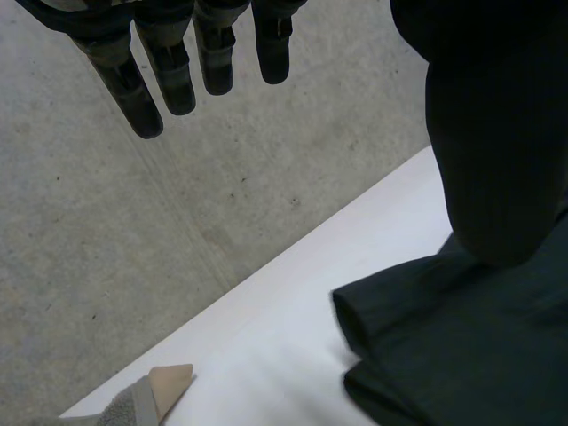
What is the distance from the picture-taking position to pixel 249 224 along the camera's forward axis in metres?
0.69

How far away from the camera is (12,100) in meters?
0.52

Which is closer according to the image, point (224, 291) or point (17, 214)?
point (17, 214)

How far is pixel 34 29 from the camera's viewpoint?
1.759ft

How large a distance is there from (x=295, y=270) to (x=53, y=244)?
1.261 ft

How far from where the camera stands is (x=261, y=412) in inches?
12.10

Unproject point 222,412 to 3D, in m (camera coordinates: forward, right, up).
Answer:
(0.334, -0.060, -0.190)

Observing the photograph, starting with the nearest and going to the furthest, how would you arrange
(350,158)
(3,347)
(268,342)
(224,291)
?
(268,342) → (3,347) → (224,291) → (350,158)

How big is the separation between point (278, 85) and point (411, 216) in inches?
15.40

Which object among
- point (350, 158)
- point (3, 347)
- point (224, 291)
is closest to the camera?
point (3, 347)

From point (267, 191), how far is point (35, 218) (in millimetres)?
394

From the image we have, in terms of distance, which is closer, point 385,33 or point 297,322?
point 297,322

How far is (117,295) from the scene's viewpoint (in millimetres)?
578

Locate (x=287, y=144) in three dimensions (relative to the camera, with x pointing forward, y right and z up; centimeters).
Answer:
(73.3, 0.6, 15.1)

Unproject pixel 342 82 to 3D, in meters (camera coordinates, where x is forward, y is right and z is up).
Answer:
(0.802, 0.132, 0.309)

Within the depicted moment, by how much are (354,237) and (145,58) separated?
47.8cm

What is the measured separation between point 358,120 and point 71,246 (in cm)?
64.1

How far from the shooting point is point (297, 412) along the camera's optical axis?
0.29 meters

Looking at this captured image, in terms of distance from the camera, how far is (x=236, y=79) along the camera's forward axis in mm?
684

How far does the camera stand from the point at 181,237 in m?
0.63

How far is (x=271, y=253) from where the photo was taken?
70.9 centimetres

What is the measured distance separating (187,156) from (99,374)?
0.39 metres

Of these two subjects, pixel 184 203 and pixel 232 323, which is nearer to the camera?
pixel 232 323
